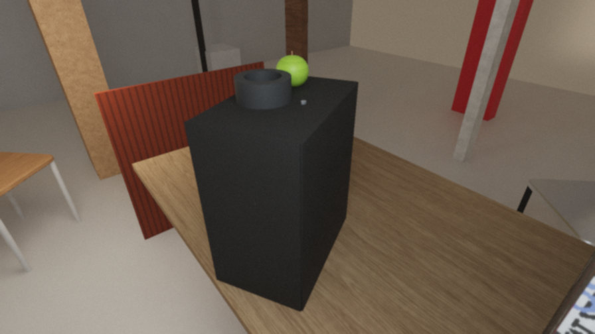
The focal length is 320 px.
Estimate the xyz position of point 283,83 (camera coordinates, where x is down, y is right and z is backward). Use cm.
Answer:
(-16.0, -2.6, -61.5)

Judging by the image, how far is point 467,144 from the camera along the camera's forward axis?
245.8 cm

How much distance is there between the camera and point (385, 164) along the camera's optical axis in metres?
1.25

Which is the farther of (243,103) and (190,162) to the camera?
(190,162)

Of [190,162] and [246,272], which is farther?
[190,162]

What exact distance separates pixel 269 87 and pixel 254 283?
436 mm

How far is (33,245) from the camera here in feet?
5.95

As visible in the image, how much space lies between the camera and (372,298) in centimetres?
74.0

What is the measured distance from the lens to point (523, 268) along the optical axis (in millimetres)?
810

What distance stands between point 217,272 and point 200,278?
93.7 centimetres

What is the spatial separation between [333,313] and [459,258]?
1.226ft

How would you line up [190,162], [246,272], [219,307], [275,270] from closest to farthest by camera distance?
[275,270] → [246,272] → [190,162] → [219,307]

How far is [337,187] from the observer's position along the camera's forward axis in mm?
787

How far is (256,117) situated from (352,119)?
286mm

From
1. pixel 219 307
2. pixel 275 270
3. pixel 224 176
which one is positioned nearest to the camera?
pixel 224 176

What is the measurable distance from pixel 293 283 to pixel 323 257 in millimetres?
142

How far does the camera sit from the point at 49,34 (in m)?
1.87

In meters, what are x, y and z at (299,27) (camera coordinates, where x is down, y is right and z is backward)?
(-1.016, 0.012, -2.353)

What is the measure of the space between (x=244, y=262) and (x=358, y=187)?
1.787 ft

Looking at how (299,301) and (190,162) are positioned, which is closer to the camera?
(299,301)

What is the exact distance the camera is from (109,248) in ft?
5.86

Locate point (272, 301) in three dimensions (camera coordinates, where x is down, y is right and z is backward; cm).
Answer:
(30.6, -5.7, -73.6)

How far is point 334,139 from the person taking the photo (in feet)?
2.18
